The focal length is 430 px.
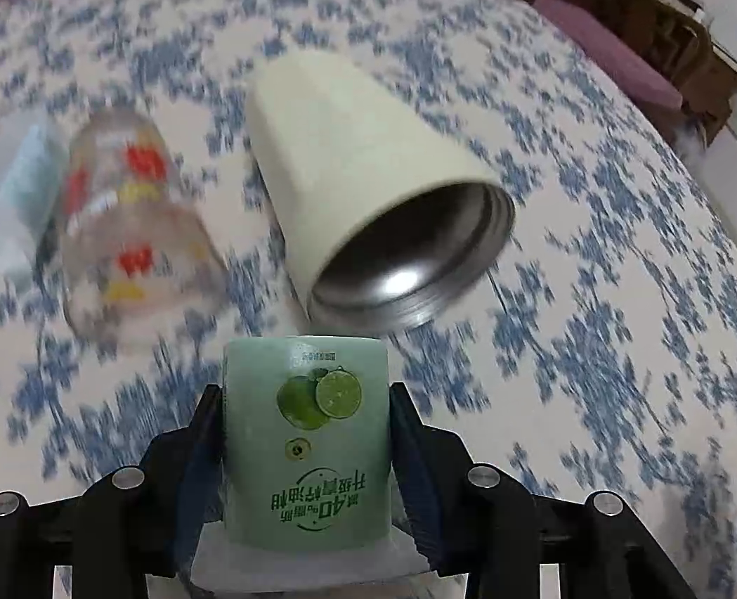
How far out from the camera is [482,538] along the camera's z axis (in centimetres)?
6.9

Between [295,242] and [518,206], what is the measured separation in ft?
0.591

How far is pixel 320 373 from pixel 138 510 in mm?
53

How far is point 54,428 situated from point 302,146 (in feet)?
0.512

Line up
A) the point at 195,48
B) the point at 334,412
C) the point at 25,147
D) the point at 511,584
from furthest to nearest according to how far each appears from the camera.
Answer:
the point at 195,48
the point at 25,147
the point at 334,412
the point at 511,584

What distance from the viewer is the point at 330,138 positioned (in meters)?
0.150

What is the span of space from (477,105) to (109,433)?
34.7 centimetres

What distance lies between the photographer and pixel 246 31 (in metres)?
0.325

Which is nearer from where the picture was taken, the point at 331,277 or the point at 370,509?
the point at 370,509

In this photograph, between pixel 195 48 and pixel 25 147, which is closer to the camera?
pixel 25 147

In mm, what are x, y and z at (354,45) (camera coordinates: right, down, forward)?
(-6, -229, 343)

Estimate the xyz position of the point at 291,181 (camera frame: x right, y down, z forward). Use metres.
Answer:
(-0.028, -0.044, 0.155)

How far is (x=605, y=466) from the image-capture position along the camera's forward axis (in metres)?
0.190

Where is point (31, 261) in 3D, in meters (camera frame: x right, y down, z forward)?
(-0.164, -0.018, 0.163)

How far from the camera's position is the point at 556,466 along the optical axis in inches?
7.28

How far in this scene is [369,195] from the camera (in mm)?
129

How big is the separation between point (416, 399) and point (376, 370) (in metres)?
0.084

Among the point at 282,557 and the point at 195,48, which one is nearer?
the point at 282,557

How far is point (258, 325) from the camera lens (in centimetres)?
18.7

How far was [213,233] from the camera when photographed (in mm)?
207

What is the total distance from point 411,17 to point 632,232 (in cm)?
32.7

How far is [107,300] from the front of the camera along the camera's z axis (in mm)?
172

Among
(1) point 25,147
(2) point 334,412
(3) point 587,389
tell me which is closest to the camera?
(2) point 334,412
